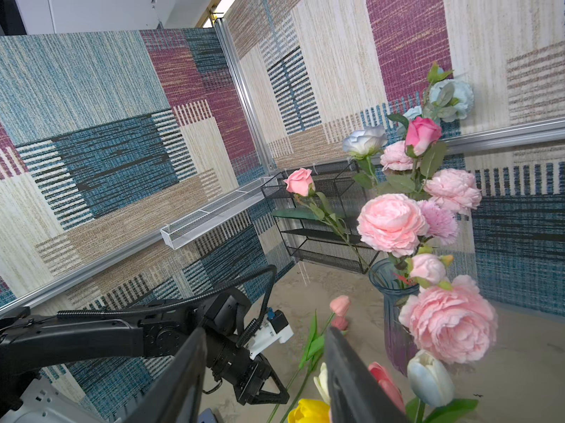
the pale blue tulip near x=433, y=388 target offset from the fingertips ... 14.4cm to the right / 13.5cm down / 5.9cm forward
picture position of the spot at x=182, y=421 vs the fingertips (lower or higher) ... lower
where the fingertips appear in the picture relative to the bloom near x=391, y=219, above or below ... below
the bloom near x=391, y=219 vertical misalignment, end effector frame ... 4.7cm down
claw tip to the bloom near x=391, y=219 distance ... 23.9cm
